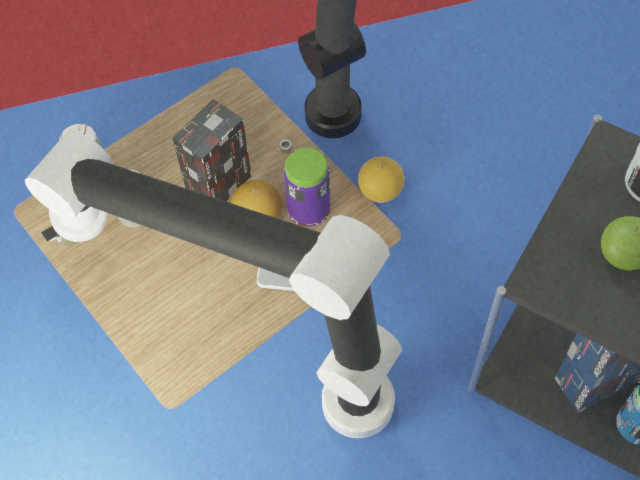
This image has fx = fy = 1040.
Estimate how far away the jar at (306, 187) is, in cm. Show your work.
Physical size ≈ 6.7 cm
Endpoints: (285, 187), (329, 187)
Apparent size = 329 − 285 = 44 px
Depth = focal length × physical size / apparent size = 1040 × 6.7 / 44 = 158.4 cm
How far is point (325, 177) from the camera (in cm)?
156.1
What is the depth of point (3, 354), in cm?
156.2
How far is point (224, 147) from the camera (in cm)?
156.5
